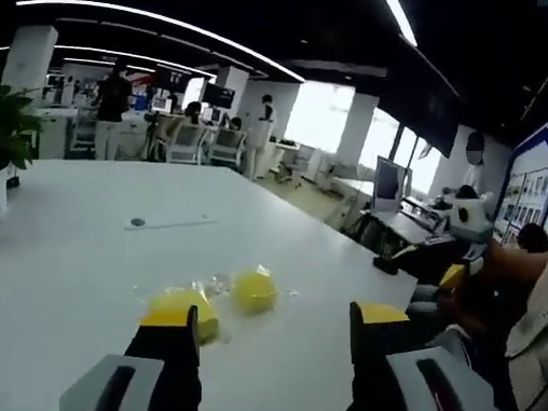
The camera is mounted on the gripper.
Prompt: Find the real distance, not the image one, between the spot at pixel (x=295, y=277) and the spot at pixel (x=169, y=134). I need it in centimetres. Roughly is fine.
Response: about 252 centimetres

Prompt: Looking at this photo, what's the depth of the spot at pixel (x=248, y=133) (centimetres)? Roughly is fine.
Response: about 353 centimetres

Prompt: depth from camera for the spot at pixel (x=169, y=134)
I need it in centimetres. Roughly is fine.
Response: about 244 centimetres

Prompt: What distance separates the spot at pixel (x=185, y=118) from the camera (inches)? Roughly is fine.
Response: about 92 inches

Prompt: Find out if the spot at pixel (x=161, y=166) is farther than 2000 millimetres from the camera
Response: no

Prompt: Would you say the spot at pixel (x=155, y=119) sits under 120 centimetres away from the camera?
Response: no

